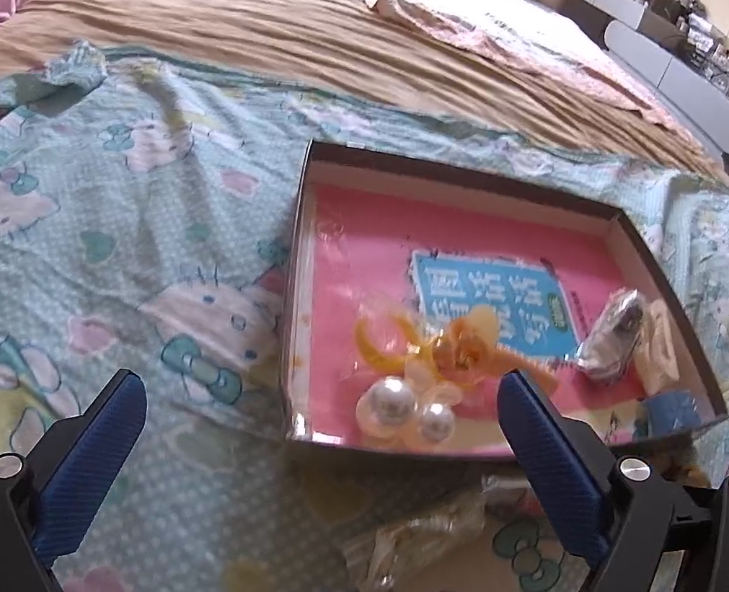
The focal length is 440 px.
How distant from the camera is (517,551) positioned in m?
0.187

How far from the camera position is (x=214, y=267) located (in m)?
0.252

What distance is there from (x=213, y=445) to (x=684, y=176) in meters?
0.734

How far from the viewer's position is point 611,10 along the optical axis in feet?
5.780

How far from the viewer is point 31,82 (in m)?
0.324

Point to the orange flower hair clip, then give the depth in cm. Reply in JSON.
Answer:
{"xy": [457, 345], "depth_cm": 23.0}

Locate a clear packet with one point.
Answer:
(414,532)

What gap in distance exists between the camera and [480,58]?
66.0cm

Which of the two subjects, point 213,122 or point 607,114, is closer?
point 213,122

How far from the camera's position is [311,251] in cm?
28.4

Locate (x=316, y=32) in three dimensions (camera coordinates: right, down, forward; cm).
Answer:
(-6.5, -39.7, 58.5)

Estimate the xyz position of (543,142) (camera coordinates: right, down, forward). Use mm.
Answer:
(232, -189, 510)

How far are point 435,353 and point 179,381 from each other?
131 millimetres

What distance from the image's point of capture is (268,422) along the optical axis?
204 millimetres

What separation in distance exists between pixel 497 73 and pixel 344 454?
2.119 feet

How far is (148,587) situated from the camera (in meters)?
0.137

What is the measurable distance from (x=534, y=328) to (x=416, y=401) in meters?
0.132

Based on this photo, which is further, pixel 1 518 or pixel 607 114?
pixel 607 114

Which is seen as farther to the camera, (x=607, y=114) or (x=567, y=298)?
(x=607, y=114)
